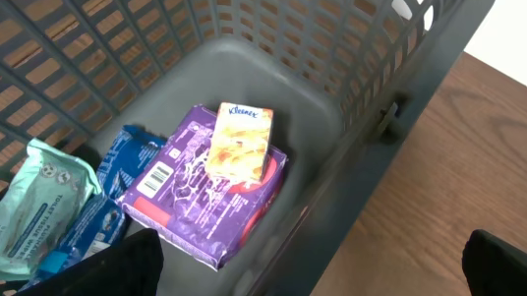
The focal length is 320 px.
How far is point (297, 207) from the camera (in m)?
0.362
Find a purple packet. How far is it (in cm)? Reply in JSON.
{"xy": [206, 194], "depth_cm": 30.8}
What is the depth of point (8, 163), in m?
0.294
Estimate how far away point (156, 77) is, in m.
0.393
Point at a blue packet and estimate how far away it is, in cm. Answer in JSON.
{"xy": [119, 158], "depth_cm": 33.9}
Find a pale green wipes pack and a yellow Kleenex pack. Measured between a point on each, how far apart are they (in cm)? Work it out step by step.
Pale green wipes pack: pixel (35, 207), depth ≈ 29.3 cm
Yellow Kleenex pack: pixel (243, 142), depth ≈ 30.9 cm
Difference across the image ≈ 19.9 cm
Depth difference = 30.9 - 29.3 = 1.6 cm
Straight-line distance = sqrt(difference across the image^2 + depth difference^2) = sqrt(19.9^2 + 1.6^2) = 20.0 cm
